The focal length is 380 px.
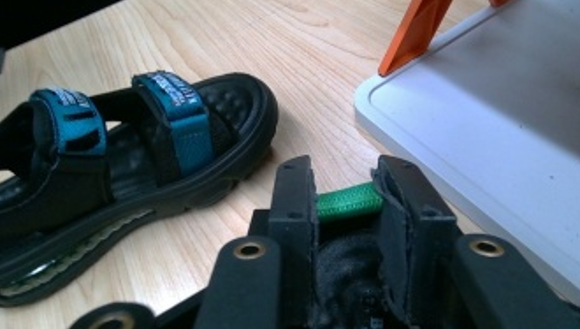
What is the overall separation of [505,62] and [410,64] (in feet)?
0.195

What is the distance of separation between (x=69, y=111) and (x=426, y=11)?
0.659 ft

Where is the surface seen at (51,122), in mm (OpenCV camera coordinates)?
(-103, -18, 171)

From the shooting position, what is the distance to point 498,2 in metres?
0.264

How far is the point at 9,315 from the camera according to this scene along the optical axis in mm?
208

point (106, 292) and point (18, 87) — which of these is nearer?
point (106, 292)

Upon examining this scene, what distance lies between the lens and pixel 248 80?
0.228 metres

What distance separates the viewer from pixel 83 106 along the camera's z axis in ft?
0.597

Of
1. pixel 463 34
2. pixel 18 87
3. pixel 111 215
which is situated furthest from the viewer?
pixel 18 87

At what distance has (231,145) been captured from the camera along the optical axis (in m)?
0.212

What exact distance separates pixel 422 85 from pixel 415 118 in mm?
29

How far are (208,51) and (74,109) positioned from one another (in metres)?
0.166

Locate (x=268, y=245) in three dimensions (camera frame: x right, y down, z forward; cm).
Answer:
(-0.4, 1.5, 7.1)

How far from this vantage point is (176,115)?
191 mm

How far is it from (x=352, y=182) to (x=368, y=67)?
0.100 metres

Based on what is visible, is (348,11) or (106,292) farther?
(348,11)

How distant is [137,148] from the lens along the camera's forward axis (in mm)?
222

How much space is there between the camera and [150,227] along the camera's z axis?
0.739ft

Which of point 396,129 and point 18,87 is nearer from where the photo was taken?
point 396,129

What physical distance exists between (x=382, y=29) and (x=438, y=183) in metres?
0.154

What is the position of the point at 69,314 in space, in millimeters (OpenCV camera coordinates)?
(-112, 76, 201)

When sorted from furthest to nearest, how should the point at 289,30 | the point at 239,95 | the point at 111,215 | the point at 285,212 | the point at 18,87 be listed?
the point at 18,87 → the point at 289,30 → the point at 239,95 → the point at 111,215 → the point at 285,212

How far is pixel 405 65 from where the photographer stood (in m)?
0.249
